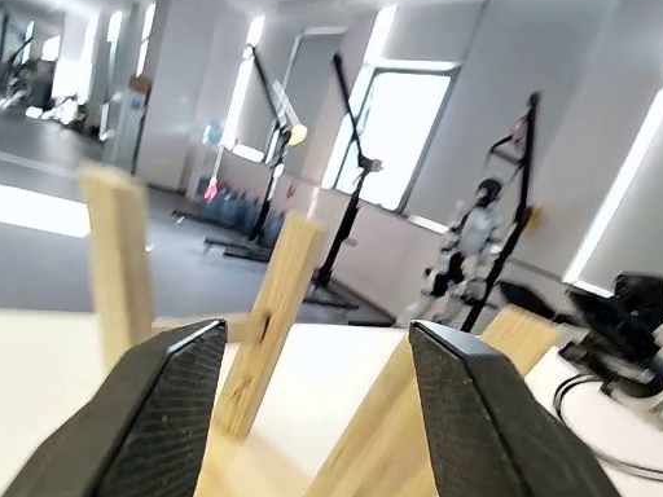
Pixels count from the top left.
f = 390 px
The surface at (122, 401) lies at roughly 2 inches from the camera.
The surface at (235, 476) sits 12 inches from the camera.
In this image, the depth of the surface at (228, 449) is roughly 13 inches.
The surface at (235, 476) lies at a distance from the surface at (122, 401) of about 12 inches.
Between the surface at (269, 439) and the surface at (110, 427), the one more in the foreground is the surface at (110, 427).
